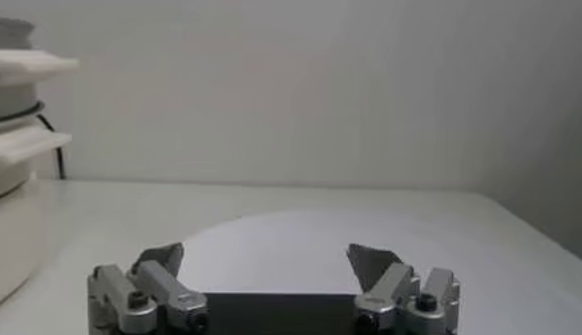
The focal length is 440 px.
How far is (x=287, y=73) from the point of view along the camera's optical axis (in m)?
0.623

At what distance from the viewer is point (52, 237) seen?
45.3 centimetres

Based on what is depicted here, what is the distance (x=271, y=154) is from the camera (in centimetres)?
65.4

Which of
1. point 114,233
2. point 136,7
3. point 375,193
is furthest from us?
point 375,193

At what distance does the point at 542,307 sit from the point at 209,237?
275 mm

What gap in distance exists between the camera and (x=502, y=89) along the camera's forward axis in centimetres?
65.6

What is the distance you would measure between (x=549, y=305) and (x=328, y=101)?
37.6 centimetres

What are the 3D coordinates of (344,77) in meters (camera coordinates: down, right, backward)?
(-0.129, 0.076, -0.632)

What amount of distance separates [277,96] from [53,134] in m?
0.345

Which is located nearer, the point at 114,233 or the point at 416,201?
the point at 114,233

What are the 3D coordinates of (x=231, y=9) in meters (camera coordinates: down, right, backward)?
(-0.220, -0.083, -0.594)

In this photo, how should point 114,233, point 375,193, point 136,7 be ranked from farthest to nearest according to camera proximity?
point 375,193 > point 136,7 > point 114,233

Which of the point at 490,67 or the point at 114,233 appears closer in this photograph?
the point at 114,233

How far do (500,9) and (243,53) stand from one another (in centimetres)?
36.1

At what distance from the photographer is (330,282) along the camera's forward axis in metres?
0.406

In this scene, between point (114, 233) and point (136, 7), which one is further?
point (136, 7)

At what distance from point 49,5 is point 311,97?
39.9 cm

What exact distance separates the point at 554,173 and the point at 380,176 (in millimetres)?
263

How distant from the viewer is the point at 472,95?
65.5 centimetres

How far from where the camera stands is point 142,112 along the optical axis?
0.623 meters

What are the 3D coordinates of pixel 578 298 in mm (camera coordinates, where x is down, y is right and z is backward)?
(117, 258, -423)

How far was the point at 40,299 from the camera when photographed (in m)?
0.346

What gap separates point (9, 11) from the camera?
578 mm
